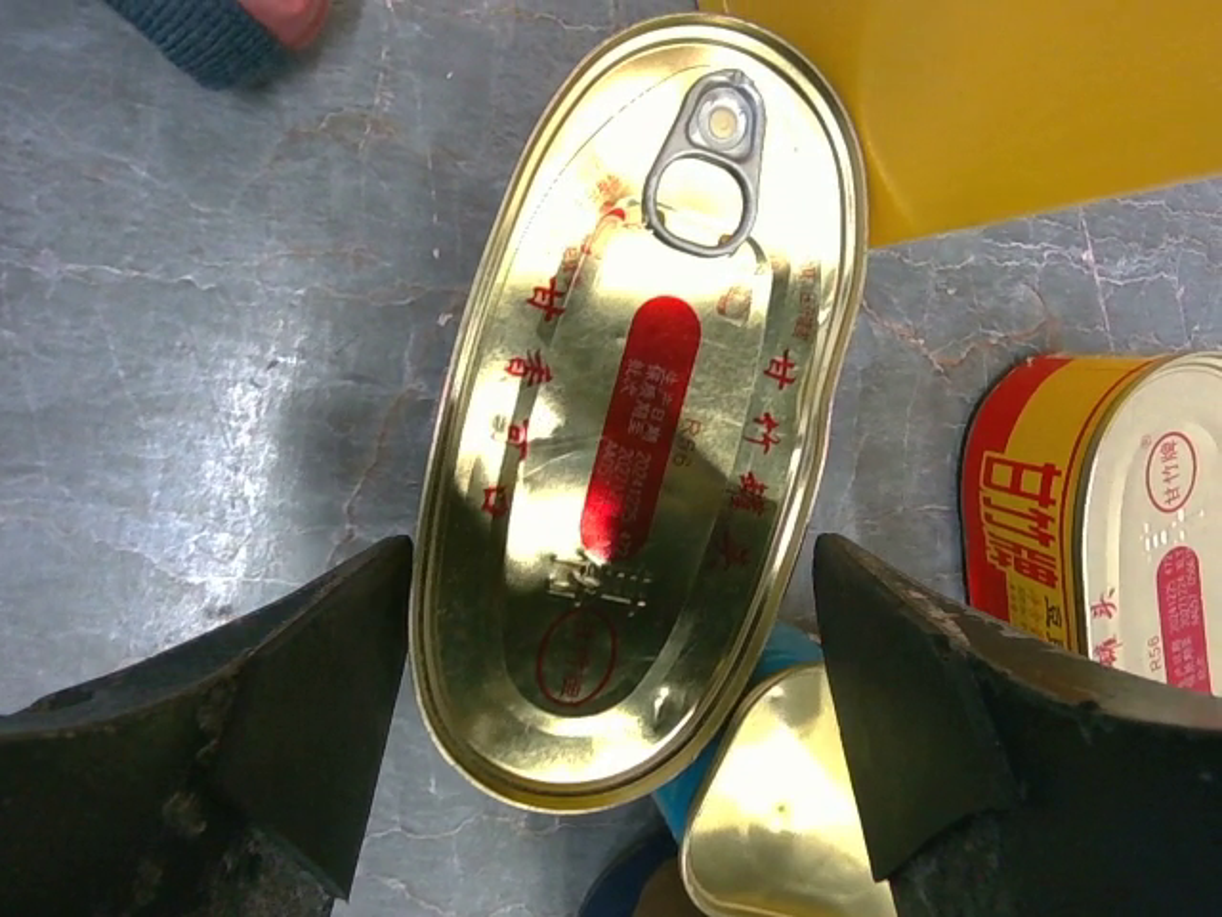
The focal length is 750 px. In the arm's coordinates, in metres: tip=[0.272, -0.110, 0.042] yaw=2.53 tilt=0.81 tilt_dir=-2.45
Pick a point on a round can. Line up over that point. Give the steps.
Round can: pixel (1093, 501)
Going straight down, the gripper lands at: (610, 553)
Error right in the picture ~ 0.110 m
Error up in the picture ~ 0.007 m
Picture right, in the arm's axes = (cos(yaw), sin(yaw)) = (cos(2.53), sin(2.53)) = (-0.819, 0.574)
Picture up, in the arm's axes = (-sin(yaw), cos(yaw)) = (-0.574, -0.819)
Move = error right * picture right + error up * picture up = 0.110 * (-0.819, 0.574) + 0.007 * (-0.574, -0.819) = (-0.094, 0.057) m
New position = tip + move = (0.272, -0.110) + (-0.094, 0.057) = (0.178, -0.053) m
Distance to move = sqrt((-0.094)**2 + 0.057**2) = 0.110 m
Lined up before the move (within 0.02 m)? 0.110 >= 0.02, so no
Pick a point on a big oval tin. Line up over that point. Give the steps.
Big oval tin: pixel (625, 463)
Going straight down, the gripper lands at: (610, 553)
Error right in the picture ~ 0.001 m
Error up in the picture ~ 0.020 m
Picture right, in the arm's axes = (cos(yaw), sin(yaw)) = (cos(2.53), sin(2.53)) = (-0.819, 0.574)
Picture up, in the arm's axes = (-sin(yaw), cos(yaw)) = (-0.574, -0.819)
Move = error right * picture right + error up * picture up = 0.001 * (-0.819, 0.574) + 0.020 * (-0.574, -0.819) = (-0.012, -0.016) m
New position = tip + move = (0.272, -0.110) + (-0.012, -0.016) = (0.260, -0.126) m
Distance to move = sqrt((-0.012)**2 + (-0.016)**2) = 0.02000 m
Lined up before the move (within 0.02 m)? 0.02000 >= 0.02, so no
